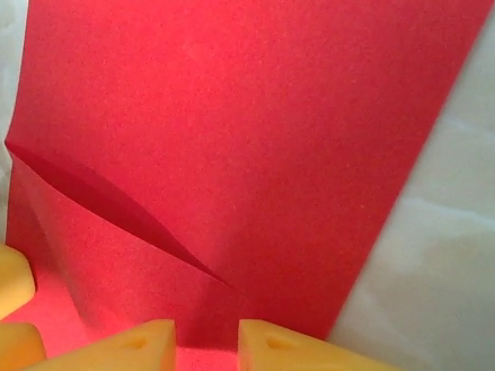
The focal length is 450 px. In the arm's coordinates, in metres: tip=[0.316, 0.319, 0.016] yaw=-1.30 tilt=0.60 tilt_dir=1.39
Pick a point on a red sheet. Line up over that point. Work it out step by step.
Red sheet: pixel (241, 63)
Going straight down, the gripper lands at: (220, 328)
Offset right in the picture ≈ 0.005 m
Offset up in the picture ≈ 0.057 m
Picture right, in the arm's axes = (cos(yaw), sin(yaw)) = (cos(-1.30), sin(-1.30)) = (0.267, -0.964)
Picture up, in the arm's axes = (-sin(yaw), cos(yaw)) = (0.964, 0.267)
Move = offset right × picture right + offset up × picture up = 0.005 × (0.267, -0.964) + 0.057 × (0.964, 0.267) = (0.056, 0.010) m
New position = tip + move = (0.316, 0.319) + (0.056, 0.010) = (0.372, 0.329) m
Distance to move = √(0.056² + 0.010²) = 0.057 m
Lined up before the move (within 0.02 m)? 0.057 ≥ 0.02, so no
